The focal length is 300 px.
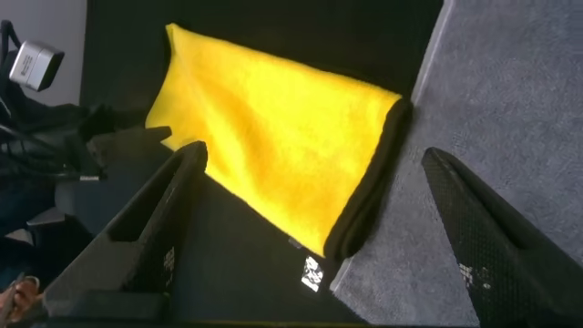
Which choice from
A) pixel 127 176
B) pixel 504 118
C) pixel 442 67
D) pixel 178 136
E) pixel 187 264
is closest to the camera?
pixel 504 118

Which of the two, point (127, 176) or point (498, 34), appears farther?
point (127, 176)

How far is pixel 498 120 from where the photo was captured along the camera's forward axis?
0.176 m

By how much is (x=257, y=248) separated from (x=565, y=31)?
0.929ft

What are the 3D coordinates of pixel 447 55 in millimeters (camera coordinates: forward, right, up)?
(193, 104, 74)

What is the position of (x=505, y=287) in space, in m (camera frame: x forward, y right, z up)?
(0.076, 0.056, -0.031)

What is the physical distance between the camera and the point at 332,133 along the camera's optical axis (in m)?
0.231

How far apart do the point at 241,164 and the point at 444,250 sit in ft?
0.595

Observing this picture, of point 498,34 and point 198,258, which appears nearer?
point 498,34

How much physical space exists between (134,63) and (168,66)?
0.102m

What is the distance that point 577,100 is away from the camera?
155 mm

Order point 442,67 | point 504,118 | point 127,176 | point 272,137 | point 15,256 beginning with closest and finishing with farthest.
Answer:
1. point 504,118
2. point 442,67
3. point 272,137
4. point 127,176
5. point 15,256

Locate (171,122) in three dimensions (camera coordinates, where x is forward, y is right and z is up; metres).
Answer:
(0.351, -0.140, 0.053)

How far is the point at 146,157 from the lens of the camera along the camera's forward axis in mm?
435

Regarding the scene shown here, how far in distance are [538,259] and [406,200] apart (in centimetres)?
13.8

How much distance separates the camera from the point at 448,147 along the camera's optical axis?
0.193 meters

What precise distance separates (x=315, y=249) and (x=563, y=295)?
0.169m

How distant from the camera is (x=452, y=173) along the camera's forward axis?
10.2 cm

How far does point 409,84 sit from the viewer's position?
0.211 metres

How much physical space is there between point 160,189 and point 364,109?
0.155 meters

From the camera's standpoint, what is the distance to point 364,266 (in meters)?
0.229

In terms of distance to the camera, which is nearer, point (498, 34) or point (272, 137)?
point (498, 34)

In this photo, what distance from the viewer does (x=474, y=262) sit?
0.295 feet
